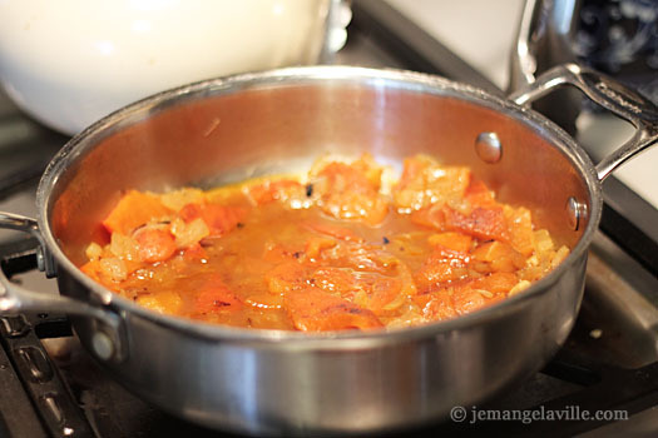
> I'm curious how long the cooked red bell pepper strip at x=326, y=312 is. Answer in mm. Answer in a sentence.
In the real world, the longest dimension of the cooked red bell pepper strip at x=326, y=312 is about 44 mm.
